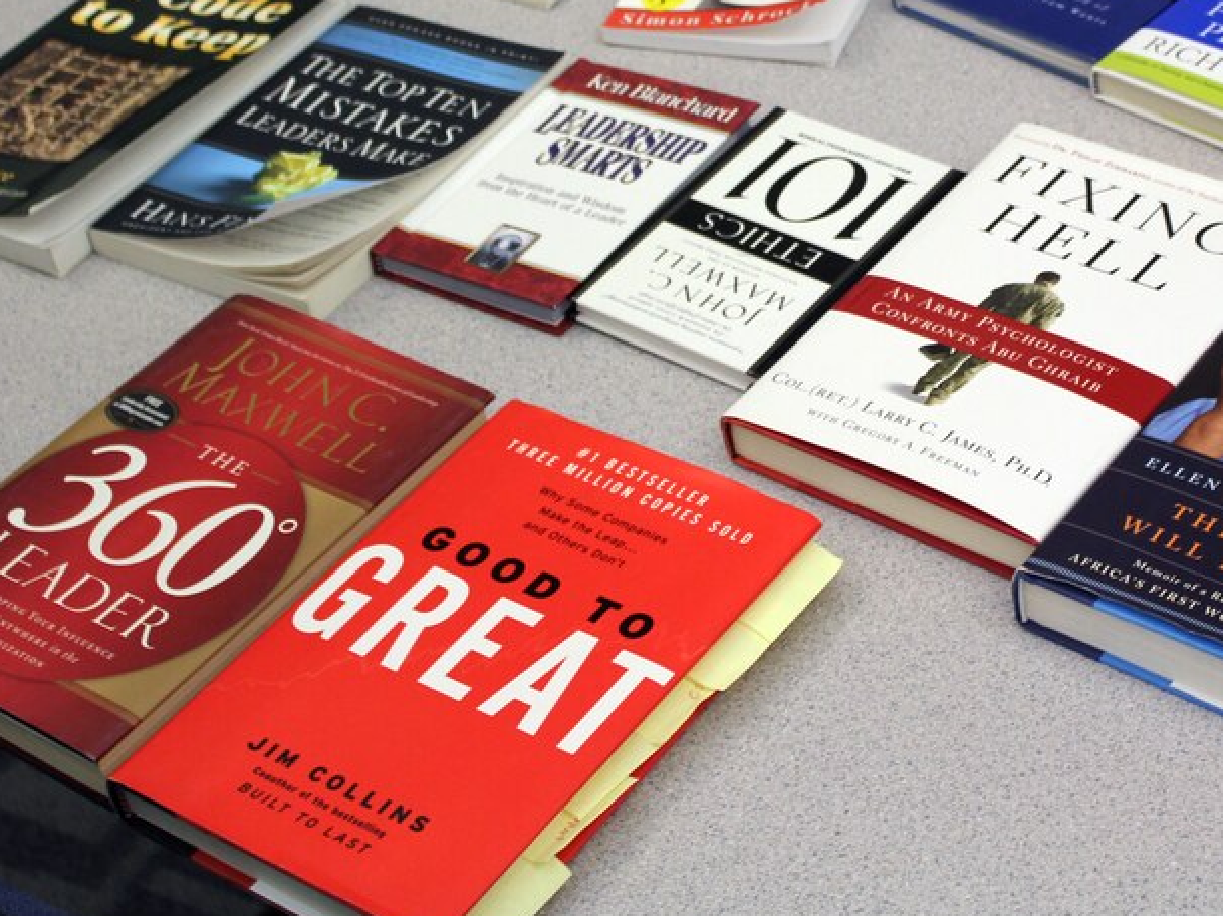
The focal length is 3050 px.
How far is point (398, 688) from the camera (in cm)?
107.3
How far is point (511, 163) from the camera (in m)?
1.274
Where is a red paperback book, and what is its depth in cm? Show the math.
Position in the image: (476, 679)
Edge pixels: (219, 856), (764, 497)
Apparent span = √((764 - 219)² + (856 - 497)²) = 653 px
Physical span ≈ 22.9 cm
Depth = focal length × physical span / apparent span = 3050 × 22.9 / 653 = 107.0 cm
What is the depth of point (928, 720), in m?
1.063
